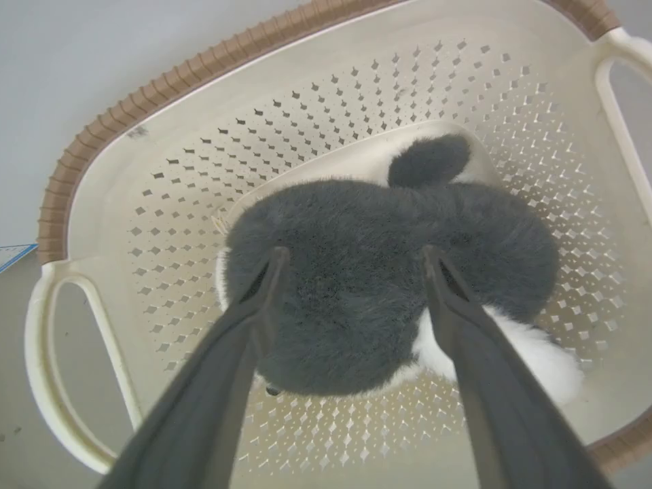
Query: the depth at point <70, 235>?
Result: 18.8 cm
Query: Where along the depth axis is point <5, 447>, counting from the camera?
Result: 41.0 cm
Query: the depth at the plush toy near <372, 299>?
Result: 17.8 cm
Query: Of point <597, 183> and point <36, 437>, which is a longer way from the camera?
Result: point <36, 437>
Query: For this image, determine the depth of point <637, 320>.
Result: 14.5 cm
Query: Estimate depth: point <68, 229>.
Result: 18.7 cm
